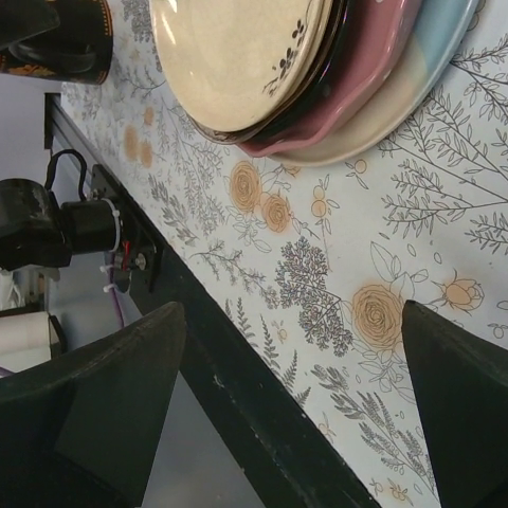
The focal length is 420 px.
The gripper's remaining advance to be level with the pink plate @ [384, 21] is 0.117m.
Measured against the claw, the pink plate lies right.
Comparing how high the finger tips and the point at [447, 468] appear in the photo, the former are higher.
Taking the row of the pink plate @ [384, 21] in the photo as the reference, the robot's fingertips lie below it.
